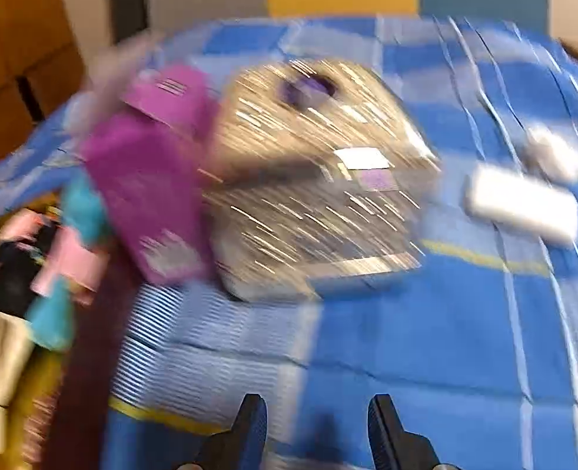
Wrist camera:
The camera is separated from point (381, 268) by 8.1 in.
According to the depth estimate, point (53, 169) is 19.6 in from the camera.
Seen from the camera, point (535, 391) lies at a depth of 6.1 in.
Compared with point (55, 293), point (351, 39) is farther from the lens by 17.9 in.
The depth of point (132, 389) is 7.6 in.
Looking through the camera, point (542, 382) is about 6.3 in away.
